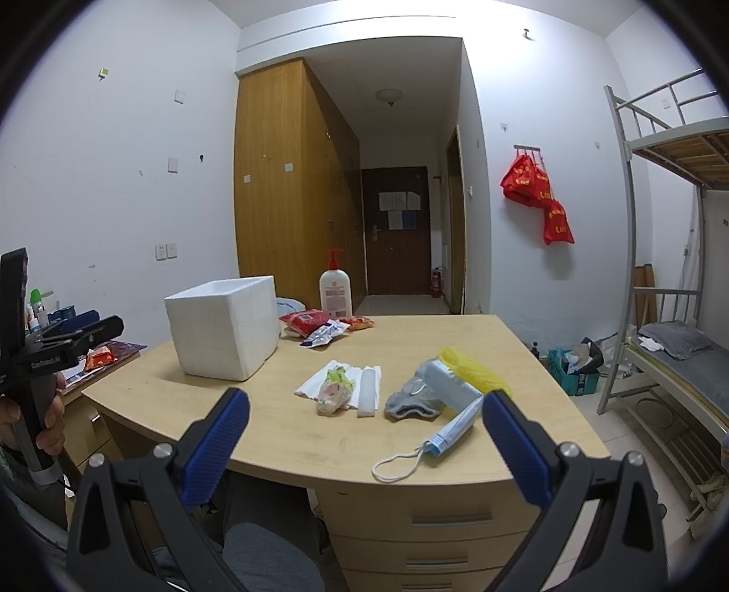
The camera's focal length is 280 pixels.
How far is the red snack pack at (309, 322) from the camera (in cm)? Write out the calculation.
Physical span ≈ 10.4 cm
Edge pixels: (287, 327), (328, 319)
Apparent span = √((328 − 287)² + (327 − 319)²) = 42 px
Depth = focal length × physical span ÷ apparent span = 280 × 10.4 ÷ 42 = 69.3 cm
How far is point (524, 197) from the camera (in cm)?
145.9
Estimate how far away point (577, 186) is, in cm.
140.7
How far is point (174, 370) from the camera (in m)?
0.50
